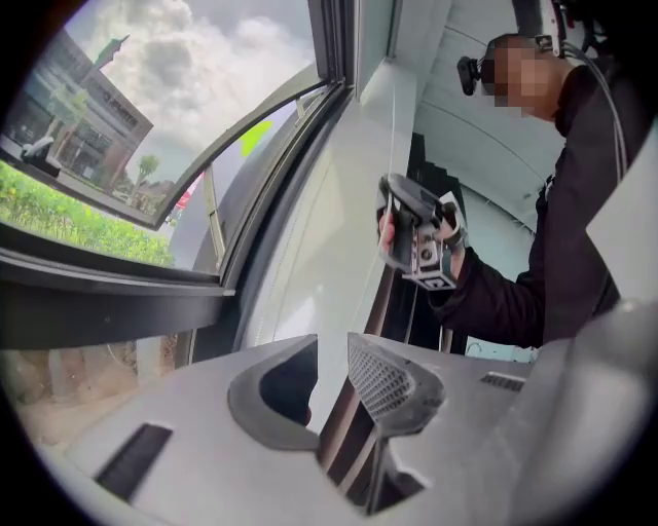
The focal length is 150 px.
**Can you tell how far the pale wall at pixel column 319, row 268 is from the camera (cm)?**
approximately 32.2 centimeters

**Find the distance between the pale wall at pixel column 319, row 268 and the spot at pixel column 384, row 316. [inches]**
approximately 7.7 inches

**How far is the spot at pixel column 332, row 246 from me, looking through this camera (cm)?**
approximately 32.9 centimeters

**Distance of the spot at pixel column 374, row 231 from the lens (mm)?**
approximately 329 millimeters

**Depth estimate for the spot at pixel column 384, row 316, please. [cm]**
approximately 35.2 centimeters

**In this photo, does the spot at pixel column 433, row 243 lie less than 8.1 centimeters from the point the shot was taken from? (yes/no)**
no

